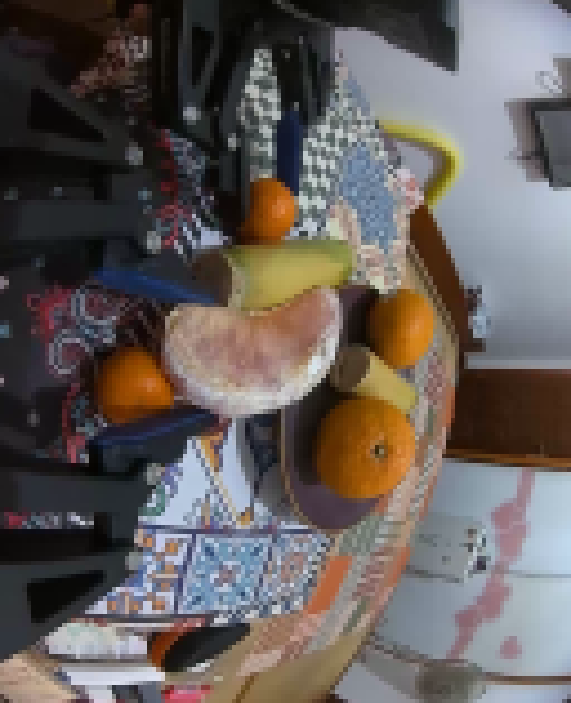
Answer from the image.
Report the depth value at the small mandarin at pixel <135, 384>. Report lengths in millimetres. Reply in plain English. From where the picture was taken, the small mandarin at pixel <135, 384> is about 98 millimetres away.
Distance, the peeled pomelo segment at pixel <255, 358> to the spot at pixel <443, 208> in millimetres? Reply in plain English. The peeled pomelo segment at pixel <255, 358> and the spot at pixel <443, 208> sit about 1572 millimetres from each other.
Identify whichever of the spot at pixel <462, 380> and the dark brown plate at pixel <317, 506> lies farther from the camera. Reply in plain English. Of the spot at pixel <462, 380> and the dark brown plate at pixel <317, 506>, the one sitting further away is the spot at pixel <462, 380>.
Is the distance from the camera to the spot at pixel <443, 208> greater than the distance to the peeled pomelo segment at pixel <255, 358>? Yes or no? Yes.
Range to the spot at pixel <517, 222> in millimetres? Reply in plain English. From the viewpoint of this photo, the spot at pixel <517, 222> is 1065 millimetres away.
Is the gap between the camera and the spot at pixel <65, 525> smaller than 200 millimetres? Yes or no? Yes.
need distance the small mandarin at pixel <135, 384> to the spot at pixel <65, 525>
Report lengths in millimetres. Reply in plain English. The small mandarin at pixel <135, 384> and the spot at pixel <65, 525> are 82 millimetres apart.
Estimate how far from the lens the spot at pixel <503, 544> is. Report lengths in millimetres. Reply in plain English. The spot at pixel <503, 544> is at a depth of 1156 millimetres.
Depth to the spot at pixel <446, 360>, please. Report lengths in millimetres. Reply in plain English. The photo places the spot at pixel <446, 360> at a depth of 1067 millimetres.
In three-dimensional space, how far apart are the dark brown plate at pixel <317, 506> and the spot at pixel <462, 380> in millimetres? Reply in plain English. The segment joining the dark brown plate at pixel <317, 506> and the spot at pixel <462, 380> has a length of 2828 millimetres.
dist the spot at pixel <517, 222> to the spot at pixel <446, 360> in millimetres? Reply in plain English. The actual distance between the spot at pixel <517, 222> and the spot at pixel <446, 360> is close to 888 millimetres.
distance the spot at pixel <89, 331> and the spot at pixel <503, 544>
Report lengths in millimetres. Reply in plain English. The Euclidean distance from the spot at pixel <89, 331> to the spot at pixel <503, 544> measures 2140 millimetres.
